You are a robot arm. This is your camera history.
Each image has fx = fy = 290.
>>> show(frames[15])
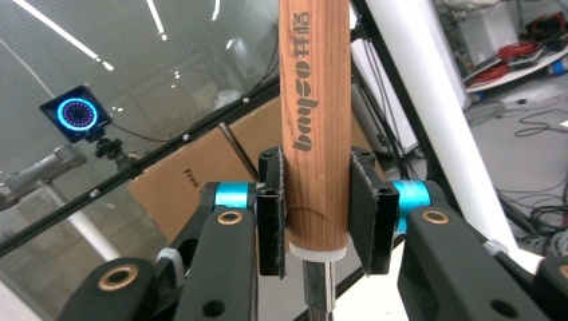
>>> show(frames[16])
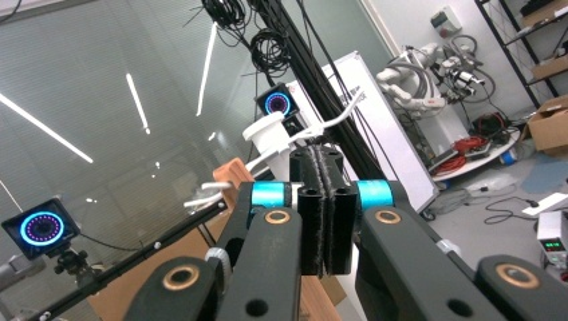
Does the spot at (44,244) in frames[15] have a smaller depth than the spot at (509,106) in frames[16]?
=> yes
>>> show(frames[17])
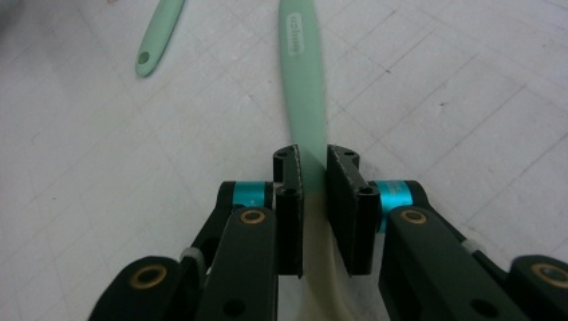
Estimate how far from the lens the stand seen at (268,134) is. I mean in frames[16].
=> 16 cm
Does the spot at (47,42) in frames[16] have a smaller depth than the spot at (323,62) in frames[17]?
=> no
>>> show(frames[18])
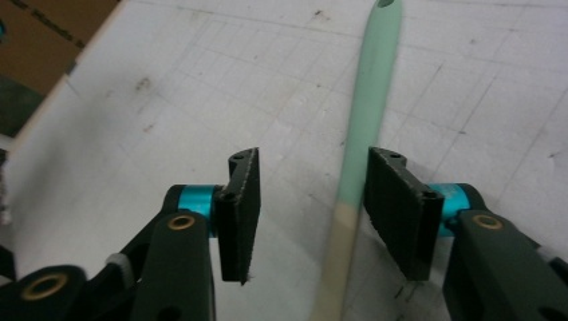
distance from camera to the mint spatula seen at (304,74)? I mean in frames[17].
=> 13 cm
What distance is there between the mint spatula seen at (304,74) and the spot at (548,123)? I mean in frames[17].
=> 9 cm
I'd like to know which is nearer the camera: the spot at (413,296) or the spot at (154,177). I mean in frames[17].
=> the spot at (413,296)
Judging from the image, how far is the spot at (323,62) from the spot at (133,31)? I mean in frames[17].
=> 13 cm
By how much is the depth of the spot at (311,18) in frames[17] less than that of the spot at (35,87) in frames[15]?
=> 196 cm
